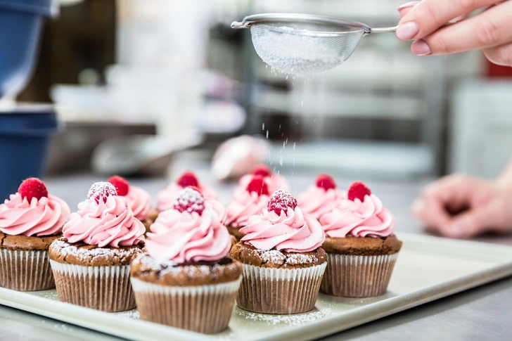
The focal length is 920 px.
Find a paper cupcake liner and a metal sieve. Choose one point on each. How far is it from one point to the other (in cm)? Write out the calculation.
Paper cupcake liner: at (186, 304), depth ~ 57.0 cm
Metal sieve: at (304, 40), depth ~ 66.8 cm
Offset across the image ~ 19.4 cm
Depth offset = 66.8 - 57.0 = 9.8 cm
Total distance = sqrt(offset across the image**2 + depth offset**2) = sqrt(19.4**2 + 9.8**2) = 21.7 cm
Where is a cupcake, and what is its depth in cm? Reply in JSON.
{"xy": [187, 268], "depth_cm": 57.6}
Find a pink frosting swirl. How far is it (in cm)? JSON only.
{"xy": [189, 235], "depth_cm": 58.4}
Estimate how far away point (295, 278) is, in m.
0.639
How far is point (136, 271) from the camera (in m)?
0.584
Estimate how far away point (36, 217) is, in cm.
67.6
